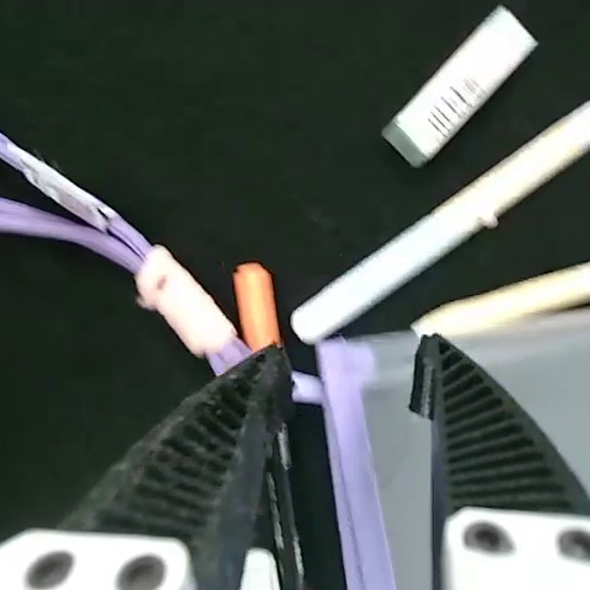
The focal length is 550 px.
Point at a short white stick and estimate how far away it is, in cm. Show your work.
Pixel: (460, 86)
Endpoints: (439, 69), (480, 106)
Size in pixels = √((480 − 439)² + (106 − 69)²) = 55 px
Actual size ≈ 2.0 cm
Depth = focal length × actual size / size in pixels = 550 × 2.0 / 55 = 20.0 cm
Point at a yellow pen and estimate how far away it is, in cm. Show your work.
Pixel: (586, 284)
Endpoints: (572, 267), (582, 304)
Size in pixels = √((582 − 572)² + (304 − 267)²) = 38 px
Actual size ≈ 1.4 cm
Depth = focal length × actual size / size in pixels = 550 × 1.4 / 38 = 20.3 cm
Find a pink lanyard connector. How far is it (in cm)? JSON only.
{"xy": [183, 300], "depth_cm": 18.4}
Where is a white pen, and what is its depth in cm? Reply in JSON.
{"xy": [452, 228], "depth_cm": 20.4}
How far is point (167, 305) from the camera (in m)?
0.18
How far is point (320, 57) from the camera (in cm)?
20.6
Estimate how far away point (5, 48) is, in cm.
19.3
